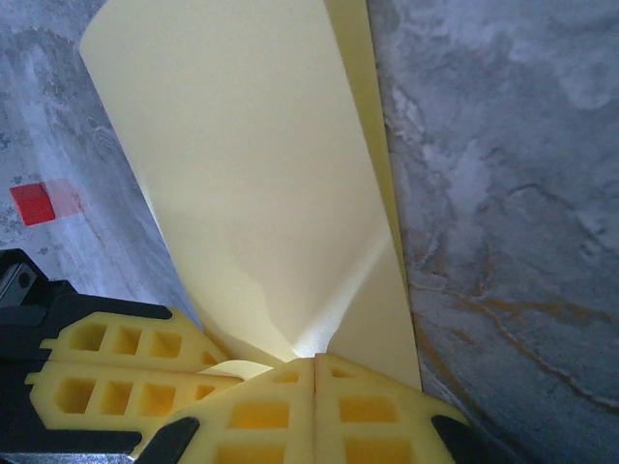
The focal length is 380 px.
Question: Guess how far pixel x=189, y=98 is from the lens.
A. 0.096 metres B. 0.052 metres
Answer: A. 0.096 metres

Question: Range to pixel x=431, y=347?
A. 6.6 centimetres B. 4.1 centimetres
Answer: A. 6.6 centimetres

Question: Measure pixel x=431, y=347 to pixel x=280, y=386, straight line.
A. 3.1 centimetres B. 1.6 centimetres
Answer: A. 3.1 centimetres

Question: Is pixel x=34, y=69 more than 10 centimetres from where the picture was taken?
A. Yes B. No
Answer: A. Yes

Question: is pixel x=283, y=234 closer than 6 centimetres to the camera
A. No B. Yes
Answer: A. No

